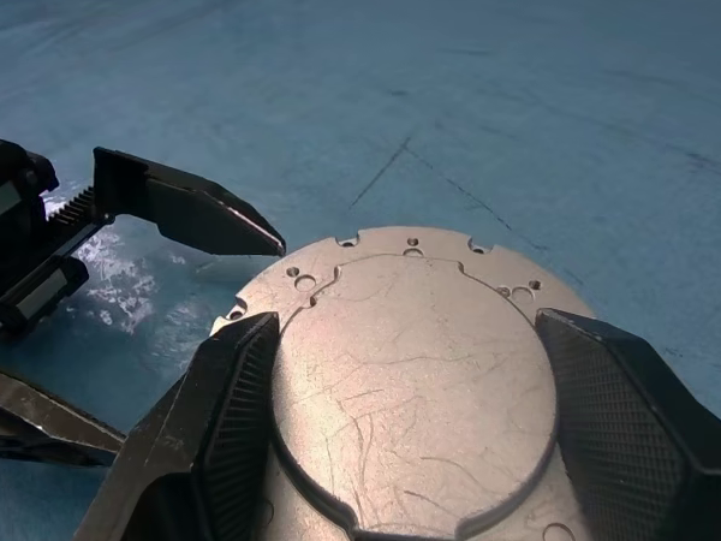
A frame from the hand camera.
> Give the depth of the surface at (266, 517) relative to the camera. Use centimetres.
The depth is 8.0 centimetres.
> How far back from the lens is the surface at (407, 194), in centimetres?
Approximately 22.2 centimetres.
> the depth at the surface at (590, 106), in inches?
Maybe 10.0 inches.
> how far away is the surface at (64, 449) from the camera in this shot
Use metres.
Its depth is about 0.100 metres.
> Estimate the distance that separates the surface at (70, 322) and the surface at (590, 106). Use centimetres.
About 27.0 centimetres.
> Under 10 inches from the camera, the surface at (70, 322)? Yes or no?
yes
